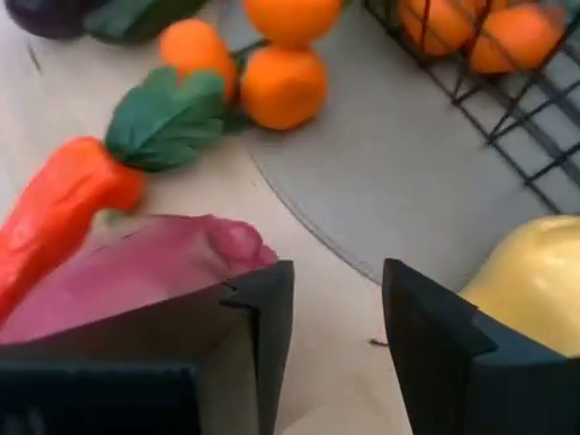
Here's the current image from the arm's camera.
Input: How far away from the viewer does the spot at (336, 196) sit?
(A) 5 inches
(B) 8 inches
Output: (B)
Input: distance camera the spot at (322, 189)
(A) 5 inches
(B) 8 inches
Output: (B)
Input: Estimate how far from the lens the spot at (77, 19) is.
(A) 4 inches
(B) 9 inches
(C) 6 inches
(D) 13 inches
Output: (B)
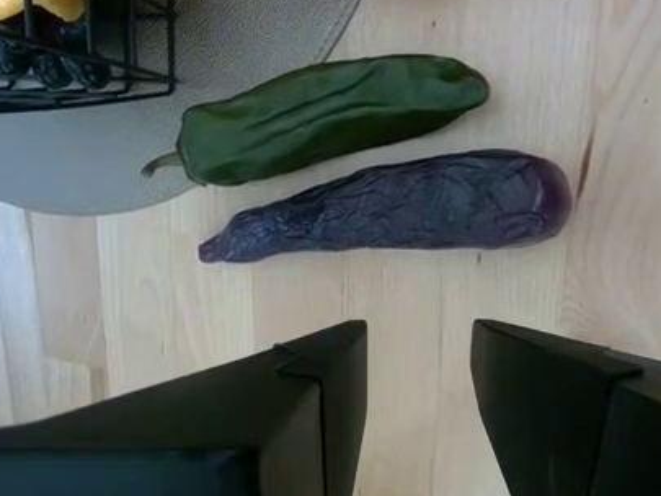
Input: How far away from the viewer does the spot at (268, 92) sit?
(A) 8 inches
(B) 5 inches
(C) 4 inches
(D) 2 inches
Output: (A)
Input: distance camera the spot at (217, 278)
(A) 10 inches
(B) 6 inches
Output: (A)
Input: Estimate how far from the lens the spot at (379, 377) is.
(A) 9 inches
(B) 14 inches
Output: (A)
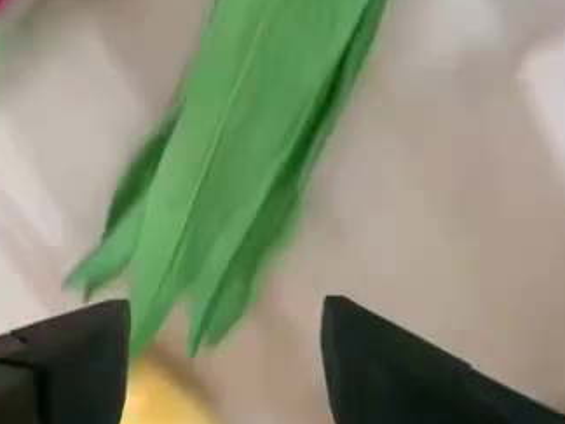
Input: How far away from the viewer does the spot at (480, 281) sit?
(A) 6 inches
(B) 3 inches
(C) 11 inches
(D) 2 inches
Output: (C)
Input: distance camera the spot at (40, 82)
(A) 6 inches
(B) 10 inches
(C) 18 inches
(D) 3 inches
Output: (B)
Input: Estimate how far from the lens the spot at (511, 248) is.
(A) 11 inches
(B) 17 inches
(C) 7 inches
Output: (A)
